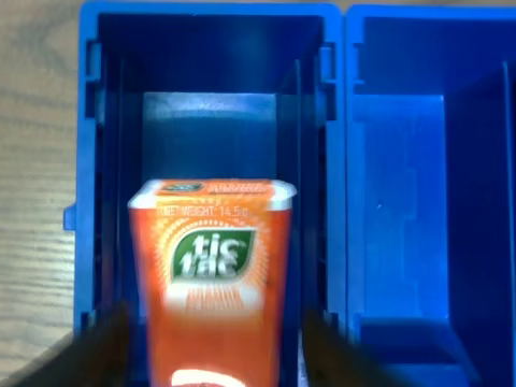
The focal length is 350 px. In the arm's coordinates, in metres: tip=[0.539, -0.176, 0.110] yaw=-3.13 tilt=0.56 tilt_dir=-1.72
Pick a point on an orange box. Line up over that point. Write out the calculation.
Orange box: pixel (210, 270)
Spot straight below the gripper: (208, 323)
Offset right in the image ≈ -0.001 m
Offset up in the image ≈ 0.016 m
Image right, in the arm's axes = (cos(yaw), sin(yaw)) = (cos(-3.13), sin(-3.13)) = (-1.000, -0.012)
Image up, in the arm's axes = (-sin(yaw), cos(yaw)) = (0.012, -1.000)
Move = offset right × image right + offset up × image up = -0.001 × (-1.000, -0.012) + 0.016 × (0.012, -1.000) = (0.001, -0.016) m
New position = tip + move = (0.539, -0.176) + (0.001, -0.016) = (0.540, -0.192) m
Length of the move = √(0.001² + (-0.016)²) = 0.016 m
Lined up before moving (within 0.02 m)? 0.016 < 0.02, so yes
